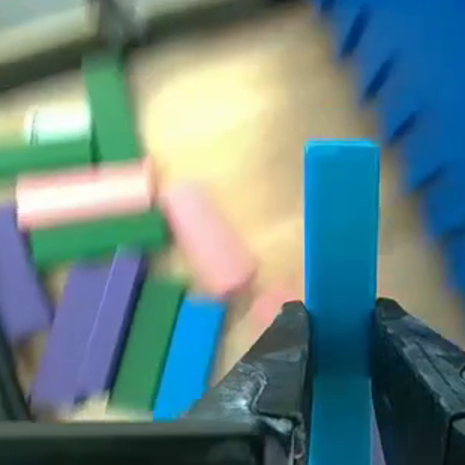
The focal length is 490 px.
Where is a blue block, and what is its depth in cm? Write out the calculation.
Pixel: (342, 162)
Edges: (309, 311), (371, 311)
Size in pixels = 371 − 309 = 62 px
Physical size ≈ 1.2 cm
Depth = focal length × physical size / size in pixels = 490 × 1.2 / 62 = 9.5 cm
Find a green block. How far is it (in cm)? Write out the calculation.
Pixel: (162, 294)
Edges: (129, 409), (166, 278)
Size in pixels = √((166 − 129)² + (409 − 278)²) = 136 px
Physical size ≈ 7.3 cm
Depth = focal length × physical size / size in pixels = 490 × 7.3 / 136 = 26.3 cm
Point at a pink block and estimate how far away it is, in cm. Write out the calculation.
Pixel: (215, 251)
Edges: (168, 188), (239, 288)
Size in pixels = √((239 − 168)² + (288 − 188)²) = 123 px
Physical size ≈ 7.4 cm
Depth = focal length × physical size / size in pixels = 490 × 7.4 / 123 = 29.5 cm
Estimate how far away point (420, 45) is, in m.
0.242
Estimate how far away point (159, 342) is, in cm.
26.9
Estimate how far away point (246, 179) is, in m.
0.307
